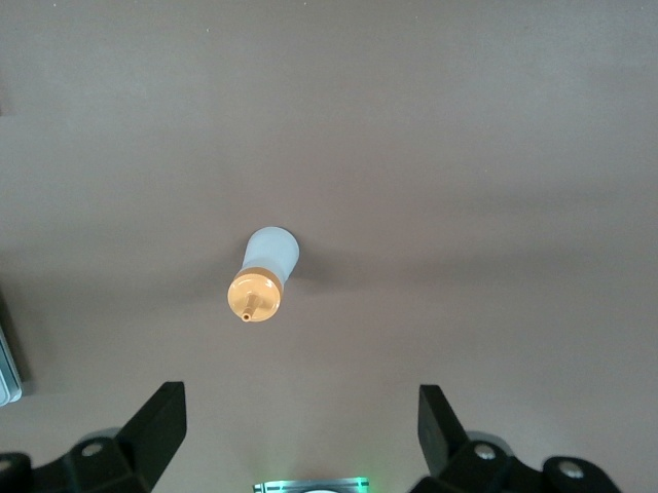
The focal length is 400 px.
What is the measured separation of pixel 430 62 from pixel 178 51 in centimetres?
30.3

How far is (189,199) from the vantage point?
52.5 centimetres

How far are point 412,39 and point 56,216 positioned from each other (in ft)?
1.69

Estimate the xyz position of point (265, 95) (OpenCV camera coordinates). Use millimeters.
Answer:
(-81, -189, 488)

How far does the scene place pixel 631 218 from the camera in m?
0.54

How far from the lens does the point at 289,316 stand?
1.897 ft

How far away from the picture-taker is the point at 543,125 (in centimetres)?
50.2

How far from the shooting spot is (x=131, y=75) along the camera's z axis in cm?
47.9

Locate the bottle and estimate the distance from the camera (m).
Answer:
(265,277), 0.391 m

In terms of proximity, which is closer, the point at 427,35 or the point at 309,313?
the point at 427,35

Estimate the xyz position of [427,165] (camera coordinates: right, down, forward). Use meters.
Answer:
(0.124, -0.107, 0.516)

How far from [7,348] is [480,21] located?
776 mm

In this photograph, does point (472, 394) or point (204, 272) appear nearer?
point (204, 272)

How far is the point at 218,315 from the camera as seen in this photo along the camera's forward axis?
0.58 meters

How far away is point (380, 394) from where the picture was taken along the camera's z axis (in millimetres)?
621

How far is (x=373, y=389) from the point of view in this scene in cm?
61.8

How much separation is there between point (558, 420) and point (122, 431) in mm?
715

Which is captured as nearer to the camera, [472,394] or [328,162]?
[328,162]
